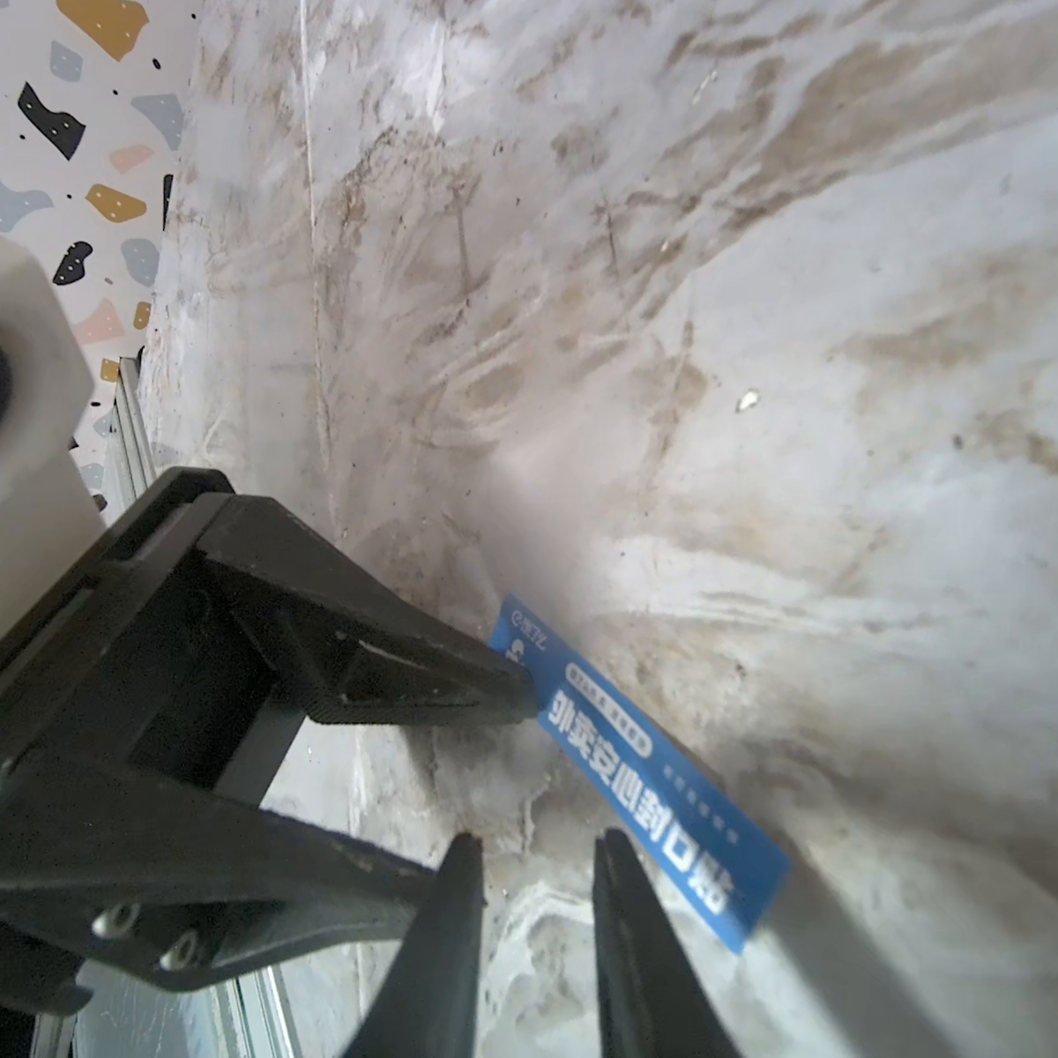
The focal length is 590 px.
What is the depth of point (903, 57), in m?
0.088
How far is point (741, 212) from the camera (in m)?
0.106
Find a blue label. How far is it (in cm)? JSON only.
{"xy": [712, 850], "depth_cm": 10.2}
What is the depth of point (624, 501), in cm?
12.1
